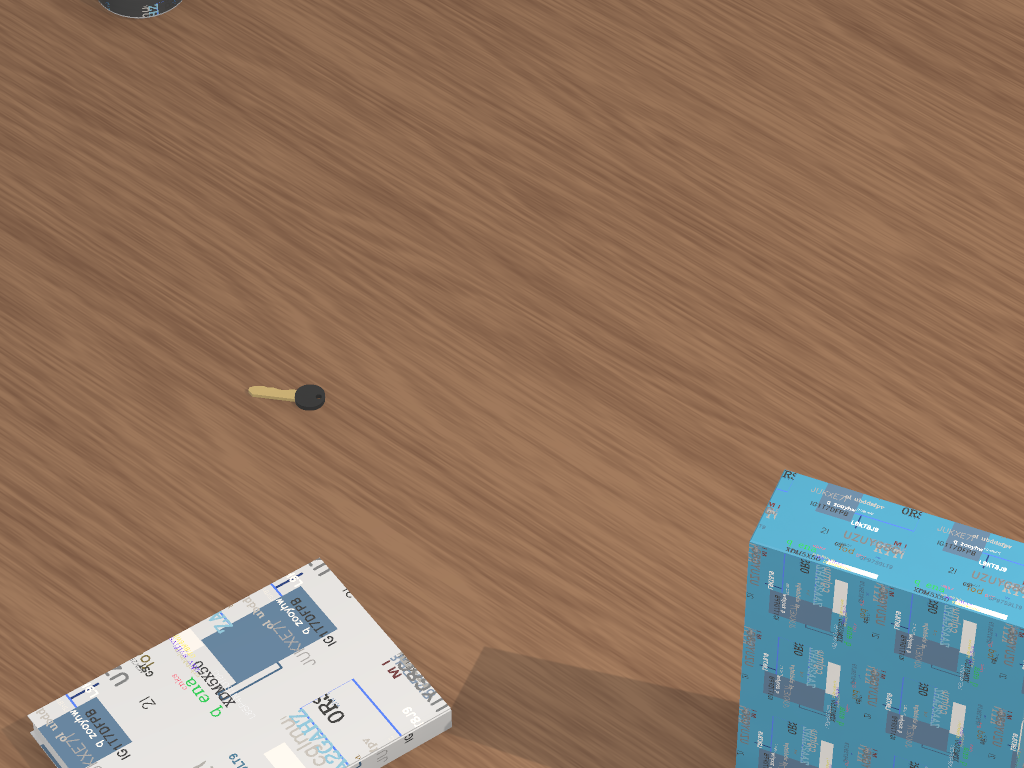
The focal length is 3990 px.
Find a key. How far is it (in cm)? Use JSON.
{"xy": [298, 396], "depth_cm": 253.5}
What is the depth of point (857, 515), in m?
2.185
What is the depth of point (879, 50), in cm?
274.7
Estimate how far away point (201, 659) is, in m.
2.378
